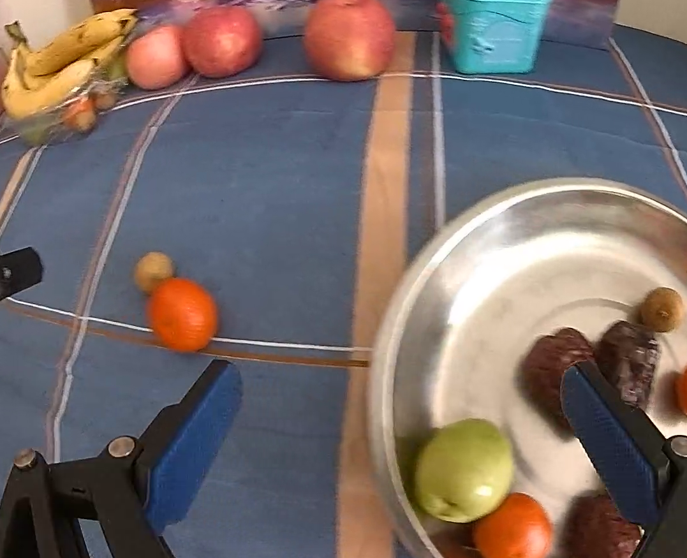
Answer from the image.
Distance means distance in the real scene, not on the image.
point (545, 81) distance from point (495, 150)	0.11 meters.
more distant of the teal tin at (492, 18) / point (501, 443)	The teal tin at (492, 18).
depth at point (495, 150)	0.23 meters.
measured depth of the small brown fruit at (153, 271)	0.21 meters.
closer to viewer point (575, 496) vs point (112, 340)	Point (575, 496).
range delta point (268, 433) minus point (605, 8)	-0.06 meters.
